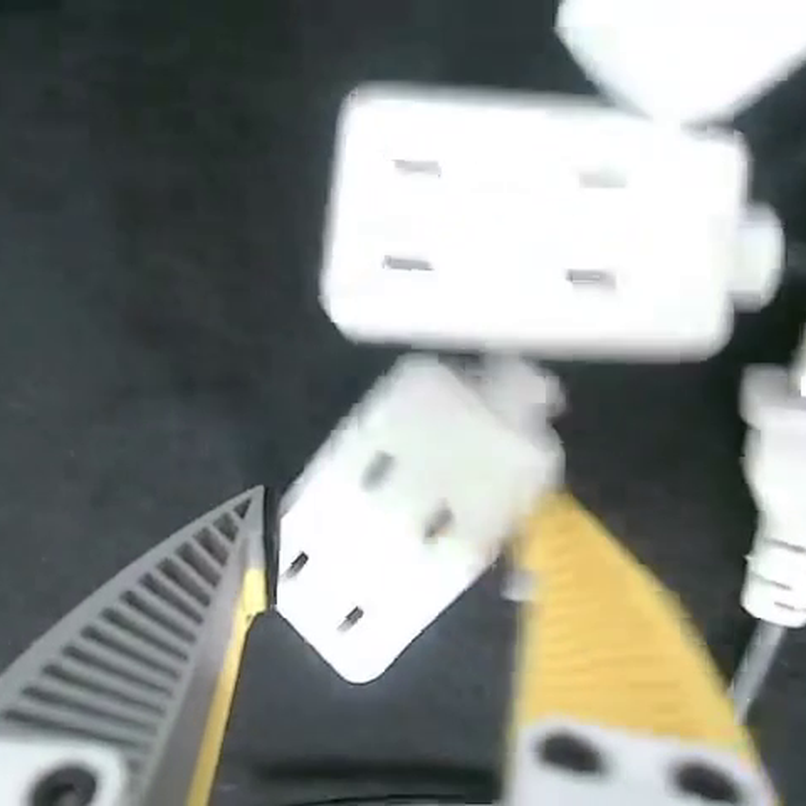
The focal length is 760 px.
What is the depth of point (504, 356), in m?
0.121
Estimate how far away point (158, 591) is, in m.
0.101
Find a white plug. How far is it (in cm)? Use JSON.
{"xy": [418, 487], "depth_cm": 11.8}
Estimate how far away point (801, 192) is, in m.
0.106
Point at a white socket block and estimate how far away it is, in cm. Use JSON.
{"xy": [675, 59], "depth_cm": 9.1}
